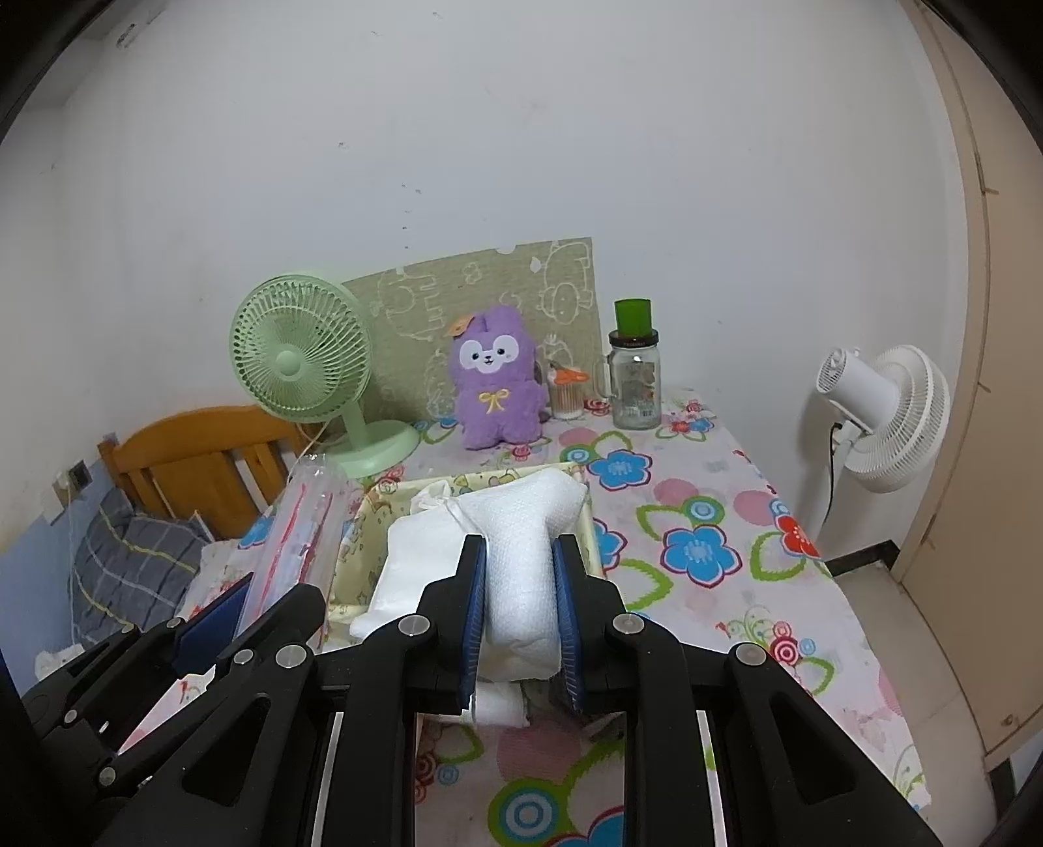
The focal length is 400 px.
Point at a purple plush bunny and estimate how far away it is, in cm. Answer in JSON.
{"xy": [495, 377], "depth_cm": 58.7}
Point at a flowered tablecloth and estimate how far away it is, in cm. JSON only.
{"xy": [703, 547], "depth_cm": 36.2}
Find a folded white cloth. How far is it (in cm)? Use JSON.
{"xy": [522, 560], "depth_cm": 11.5}
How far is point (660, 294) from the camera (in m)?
0.63
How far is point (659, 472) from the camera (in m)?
0.48
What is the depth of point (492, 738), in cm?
23.1
